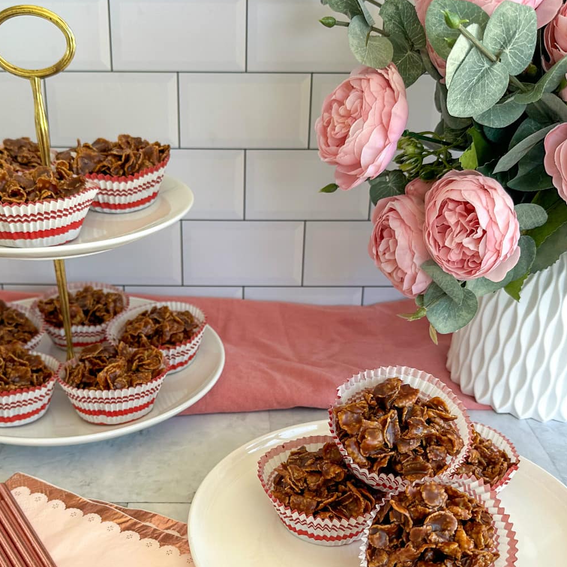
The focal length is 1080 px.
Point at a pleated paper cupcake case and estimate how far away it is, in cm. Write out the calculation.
Location: (428, 391)
Edges: (329, 418), (468, 419)
Apparent span = sqrt((468 - 329)^2 + (419 - 418)^2) = 139 px
Physical span: about 7.6 cm
Depth = focal length * physical span / apparent span = 1080 * 7.6 / 139 = 59.1 cm
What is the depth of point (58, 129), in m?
0.792
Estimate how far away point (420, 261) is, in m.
0.587
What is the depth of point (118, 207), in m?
0.679
